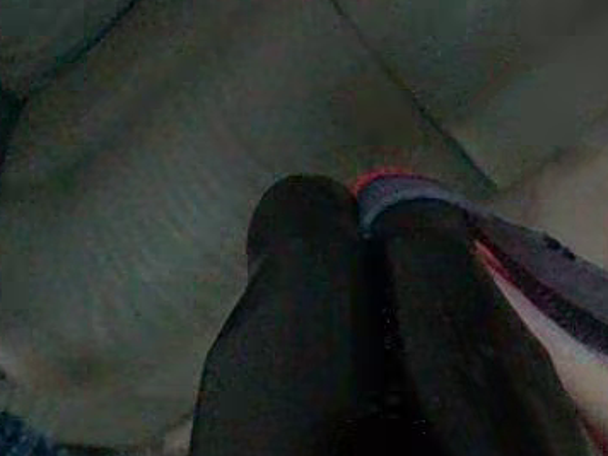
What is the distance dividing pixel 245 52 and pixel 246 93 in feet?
0.143

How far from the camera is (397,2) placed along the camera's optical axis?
550 millimetres

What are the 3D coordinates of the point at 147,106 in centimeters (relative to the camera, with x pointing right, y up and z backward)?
(-15.9, 12.3, -69.8)

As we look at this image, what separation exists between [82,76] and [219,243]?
0.364 m

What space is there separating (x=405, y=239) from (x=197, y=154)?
551 mm

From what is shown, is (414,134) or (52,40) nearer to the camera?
(414,134)

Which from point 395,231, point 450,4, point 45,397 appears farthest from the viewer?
point 45,397

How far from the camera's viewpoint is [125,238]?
64.3 centimetres

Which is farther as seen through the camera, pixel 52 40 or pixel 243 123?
pixel 52 40

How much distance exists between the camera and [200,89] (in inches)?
24.94

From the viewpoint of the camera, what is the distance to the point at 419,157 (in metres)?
0.627

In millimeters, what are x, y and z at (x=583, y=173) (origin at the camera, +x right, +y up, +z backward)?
(309, 61, -766)

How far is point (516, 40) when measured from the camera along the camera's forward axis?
1.819 ft

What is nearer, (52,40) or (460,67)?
(460,67)

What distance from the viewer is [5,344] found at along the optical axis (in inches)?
27.28

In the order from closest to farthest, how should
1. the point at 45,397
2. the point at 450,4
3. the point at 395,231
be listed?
the point at 395,231
the point at 450,4
the point at 45,397

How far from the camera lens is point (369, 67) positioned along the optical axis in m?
0.566

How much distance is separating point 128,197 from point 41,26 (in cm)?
39.1

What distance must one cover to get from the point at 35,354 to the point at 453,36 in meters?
0.493

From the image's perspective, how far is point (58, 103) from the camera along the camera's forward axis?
86.2 centimetres

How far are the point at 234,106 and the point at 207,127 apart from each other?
32 mm

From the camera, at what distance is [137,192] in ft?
2.102

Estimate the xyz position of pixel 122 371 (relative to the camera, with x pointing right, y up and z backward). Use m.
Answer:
(-0.184, -0.144, -0.713)
